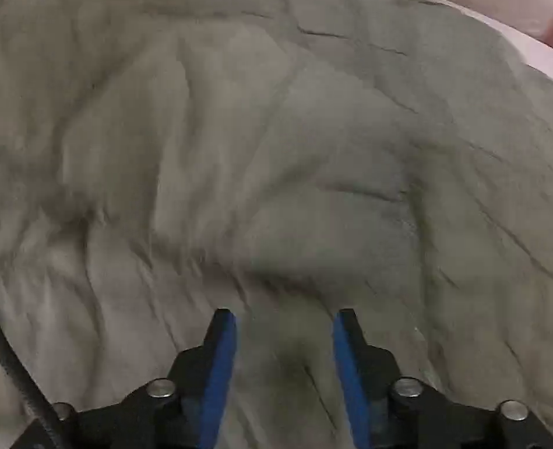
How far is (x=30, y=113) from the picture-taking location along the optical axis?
5.79 inches

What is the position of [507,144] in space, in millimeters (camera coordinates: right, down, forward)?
(187, -65, 242)

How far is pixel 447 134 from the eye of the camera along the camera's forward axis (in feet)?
0.76

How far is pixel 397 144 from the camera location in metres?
0.21

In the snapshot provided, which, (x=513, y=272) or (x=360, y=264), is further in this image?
(x=513, y=272)

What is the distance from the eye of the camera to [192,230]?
0.16 metres

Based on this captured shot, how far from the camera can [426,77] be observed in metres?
0.25

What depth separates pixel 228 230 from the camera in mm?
160

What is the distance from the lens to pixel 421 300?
17.9 cm

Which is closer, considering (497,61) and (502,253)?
(502,253)

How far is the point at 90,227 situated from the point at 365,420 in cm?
13.6

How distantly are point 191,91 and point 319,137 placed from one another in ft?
0.24

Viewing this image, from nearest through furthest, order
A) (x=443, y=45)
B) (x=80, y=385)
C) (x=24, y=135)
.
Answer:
(x=80, y=385), (x=24, y=135), (x=443, y=45)

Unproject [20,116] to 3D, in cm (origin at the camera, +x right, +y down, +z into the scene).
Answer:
(-13.2, -5.6, 14.4)

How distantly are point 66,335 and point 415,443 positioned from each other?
0.13m

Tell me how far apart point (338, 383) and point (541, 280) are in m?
0.18

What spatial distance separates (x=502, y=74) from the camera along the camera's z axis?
0.28 metres

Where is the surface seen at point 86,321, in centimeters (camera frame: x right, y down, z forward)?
(-7.8, 3.9, 12.9)

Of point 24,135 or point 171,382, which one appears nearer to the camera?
point 171,382

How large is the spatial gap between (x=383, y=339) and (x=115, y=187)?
0.15m

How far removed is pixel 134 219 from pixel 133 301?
39 millimetres

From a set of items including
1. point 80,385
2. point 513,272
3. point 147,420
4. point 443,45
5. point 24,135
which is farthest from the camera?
point 443,45

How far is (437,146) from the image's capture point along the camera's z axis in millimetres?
225
